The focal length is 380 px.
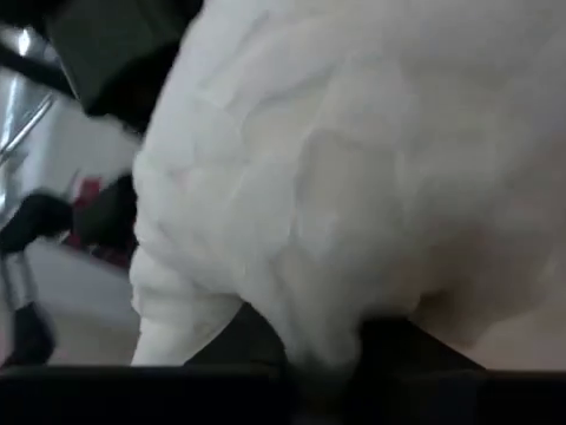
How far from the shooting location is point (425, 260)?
0.076 metres

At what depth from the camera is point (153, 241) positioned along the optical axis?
93 mm

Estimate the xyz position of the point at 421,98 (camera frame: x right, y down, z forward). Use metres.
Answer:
(0.027, -0.022, 0.075)

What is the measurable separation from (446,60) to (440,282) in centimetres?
4.5

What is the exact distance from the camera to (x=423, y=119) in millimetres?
74

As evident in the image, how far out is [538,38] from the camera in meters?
0.079

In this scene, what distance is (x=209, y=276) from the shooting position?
8.6 centimetres

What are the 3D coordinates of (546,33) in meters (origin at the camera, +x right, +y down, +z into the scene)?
(0.054, -0.036, 0.079)

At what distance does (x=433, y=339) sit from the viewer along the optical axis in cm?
6.6

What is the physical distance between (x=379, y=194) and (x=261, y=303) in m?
0.032

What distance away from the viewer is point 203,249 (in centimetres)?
8.4

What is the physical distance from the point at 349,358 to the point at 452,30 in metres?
0.066

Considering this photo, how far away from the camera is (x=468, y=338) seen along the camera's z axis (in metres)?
0.090

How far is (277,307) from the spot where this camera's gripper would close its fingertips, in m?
0.034

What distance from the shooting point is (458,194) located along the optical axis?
0.073 meters

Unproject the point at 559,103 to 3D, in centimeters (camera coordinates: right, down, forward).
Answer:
(5.6, -2.2, 7.9)

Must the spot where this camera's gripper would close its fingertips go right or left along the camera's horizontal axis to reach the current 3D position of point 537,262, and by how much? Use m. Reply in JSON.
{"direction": "right", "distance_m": 0.048}

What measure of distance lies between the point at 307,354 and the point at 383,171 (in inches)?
1.46

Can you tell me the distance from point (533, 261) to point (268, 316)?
0.059m

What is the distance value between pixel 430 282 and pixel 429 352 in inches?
0.80

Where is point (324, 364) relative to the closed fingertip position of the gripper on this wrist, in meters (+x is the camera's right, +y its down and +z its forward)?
(0.000, 0.009, -0.038)
